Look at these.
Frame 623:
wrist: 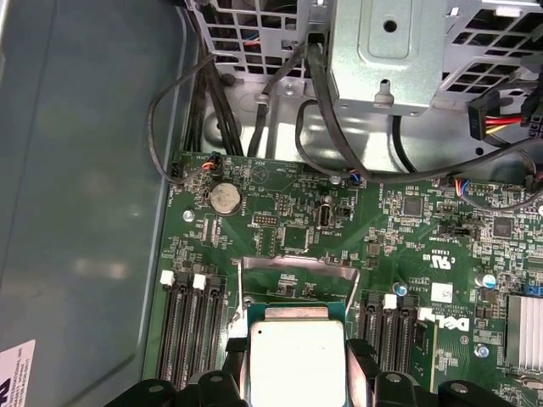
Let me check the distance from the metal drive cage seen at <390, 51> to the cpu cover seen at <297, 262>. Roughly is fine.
Going straight from the metal drive cage seen at <390, 51> to the cpu cover seen at <297, 262> covers 132mm.

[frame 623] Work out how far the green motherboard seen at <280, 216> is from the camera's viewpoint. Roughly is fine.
The range from the camera to the green motherboard seen at <280, 216> is 223mm.

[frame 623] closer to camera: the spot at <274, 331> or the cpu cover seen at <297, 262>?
Of the spot at <274, 331> and the cpu cover seen at <297, 262>, nearest the camera position is the spot at <274, 331>.

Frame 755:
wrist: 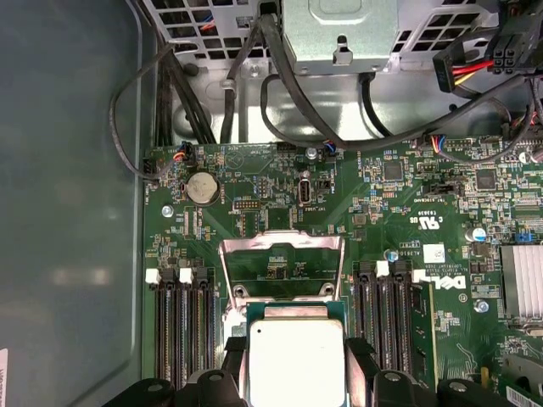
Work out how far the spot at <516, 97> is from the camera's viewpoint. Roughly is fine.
The spot at <516, 97> is at a depth of 221mm.

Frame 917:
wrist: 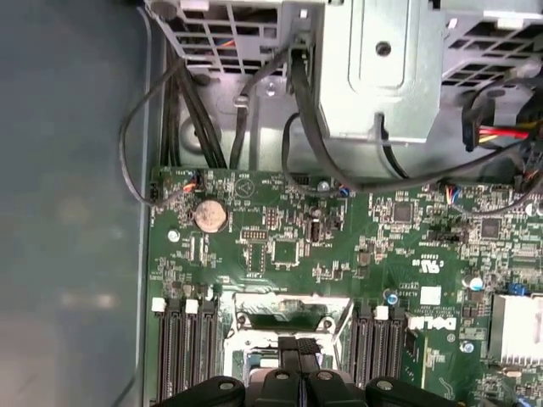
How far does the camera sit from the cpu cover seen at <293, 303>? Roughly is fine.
In this image, the depth of the cpu cover seen at <293, 303> is roughly 218mm.

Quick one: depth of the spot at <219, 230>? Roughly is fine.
From where the picture was taken, the spot at <219, 230> is about 215mm away.

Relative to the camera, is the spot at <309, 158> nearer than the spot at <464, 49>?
no

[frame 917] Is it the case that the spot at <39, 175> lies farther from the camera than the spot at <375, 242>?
no

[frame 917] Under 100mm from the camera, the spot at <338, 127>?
no

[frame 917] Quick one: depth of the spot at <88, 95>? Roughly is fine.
From where the picture was taken, the spot at <88, 95> is about 143mm away.

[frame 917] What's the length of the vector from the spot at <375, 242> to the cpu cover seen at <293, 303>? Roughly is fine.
The actual distance between the spot at <375, 242> and the cpu cover seen at <293, 303> is close to 66mm.

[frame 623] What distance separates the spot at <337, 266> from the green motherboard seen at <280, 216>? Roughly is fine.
The vector from the spot at <337, 266> to the green motherboard seen at <280, 216> has a length of 49mm.

